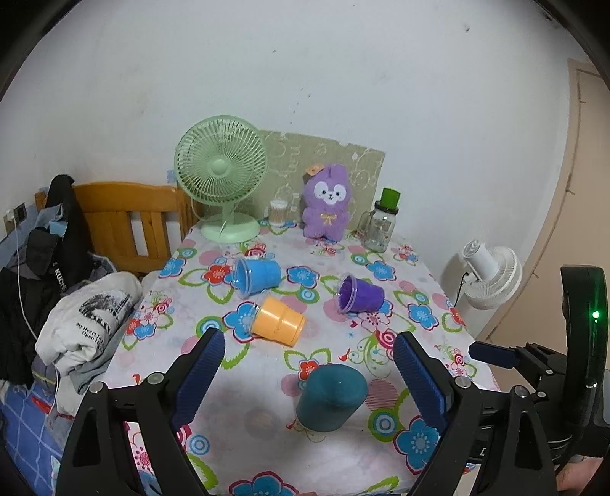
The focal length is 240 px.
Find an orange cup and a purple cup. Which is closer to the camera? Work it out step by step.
Orange cup: at (278, 321), depth ≈ 33.8 cm
Purple cup: at (360, 294), depth ≈ 41.5 cm
Comparison: 33.8 < 41.5
Closer: orange cup
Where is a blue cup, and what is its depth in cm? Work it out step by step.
Pixel: (257, 275)
Endpoints: (256, 260), (256, 293)
Size in the image = 293 − 260 = 33 px
Actual size ≈ 6.2 cm
Depth = focal length × actual size / size in the image = 240 × 6.2 / 33 = 45.1 cm
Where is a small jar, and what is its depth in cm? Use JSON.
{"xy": [278, 211], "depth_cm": 69.2}
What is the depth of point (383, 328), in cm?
42.9
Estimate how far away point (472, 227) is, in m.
0.820
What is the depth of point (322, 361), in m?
0.351
